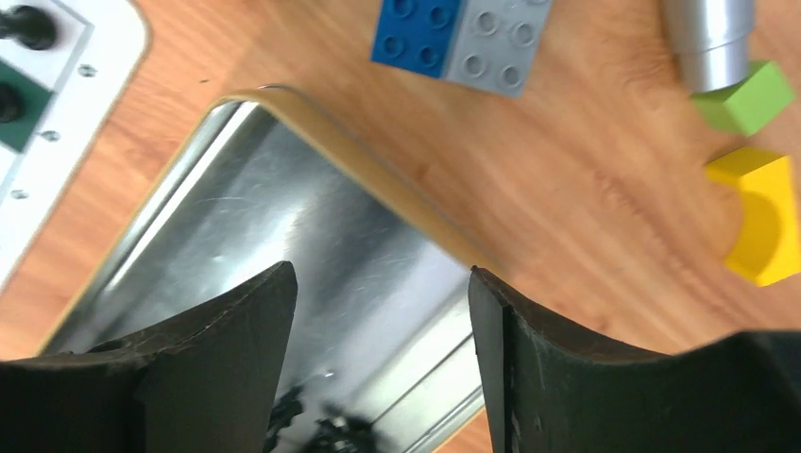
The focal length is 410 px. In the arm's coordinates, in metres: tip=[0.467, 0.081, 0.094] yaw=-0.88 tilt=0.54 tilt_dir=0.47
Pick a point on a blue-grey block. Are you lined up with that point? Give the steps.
Blue-grey block: pixel (502, 24)
Spot straight below the gripper: (369, 210)
Offset right in the image ≈ 0.052 m
Offset up in the image ≈ 0.087 m
Image right, in the arm's axes = (cos(yaw), sin(yaw)) = (cos(-0.88), sin(-0.88)) = (0.637, -0.771)
Image up, in the arm's axes = (-sin(yaw), cos(yaw)) = (0.771, 0.637)
Move = offset right × image right + offset up × image up = 0.052 × (0.637, -0.771) + 0.087 × (0.771, 0.637) = (0.100, 0.015) m
Goal = tip + move = (0.467, 0.081) + (0.100, 0.015) = (0.567, 0.096) m
Distance to move = √(0.100² + 0.015²) = 0.101 m
Lined up (within 0.02 m)? 0.101 ≥ 0.02, so no
